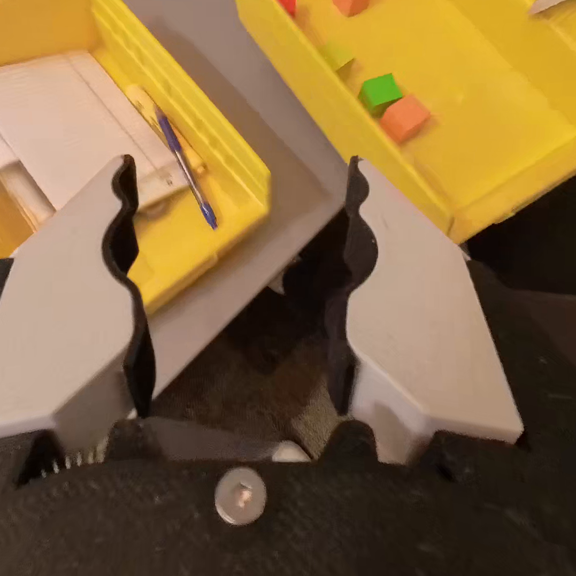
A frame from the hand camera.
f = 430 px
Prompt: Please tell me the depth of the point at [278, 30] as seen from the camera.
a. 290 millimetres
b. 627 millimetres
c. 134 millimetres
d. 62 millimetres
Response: a. 290 millimetres

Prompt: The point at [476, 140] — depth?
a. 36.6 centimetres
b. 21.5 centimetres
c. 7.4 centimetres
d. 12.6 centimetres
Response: a. 36.6 centimetres

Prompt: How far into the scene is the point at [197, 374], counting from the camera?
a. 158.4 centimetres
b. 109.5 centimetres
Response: b. 109.5 centimetres

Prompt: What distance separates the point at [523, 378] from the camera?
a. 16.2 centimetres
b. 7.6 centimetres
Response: b. 7.6 centimetres

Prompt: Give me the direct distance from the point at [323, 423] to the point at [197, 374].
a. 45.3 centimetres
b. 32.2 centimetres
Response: b. 32.2 centimetres

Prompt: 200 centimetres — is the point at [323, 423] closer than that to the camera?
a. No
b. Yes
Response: b. Yes

